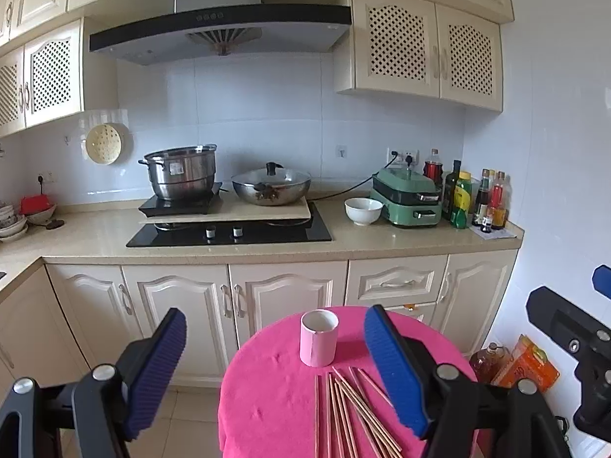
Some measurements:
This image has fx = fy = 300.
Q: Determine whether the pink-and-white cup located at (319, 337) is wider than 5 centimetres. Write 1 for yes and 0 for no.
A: 1
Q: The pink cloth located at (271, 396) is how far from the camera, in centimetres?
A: 55.3 centimetres
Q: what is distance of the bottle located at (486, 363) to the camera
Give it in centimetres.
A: 101.6 centimetres
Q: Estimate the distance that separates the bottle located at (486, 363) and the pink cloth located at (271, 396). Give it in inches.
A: 43.2 inches
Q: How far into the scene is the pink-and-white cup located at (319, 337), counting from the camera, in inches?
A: 23.2 inches
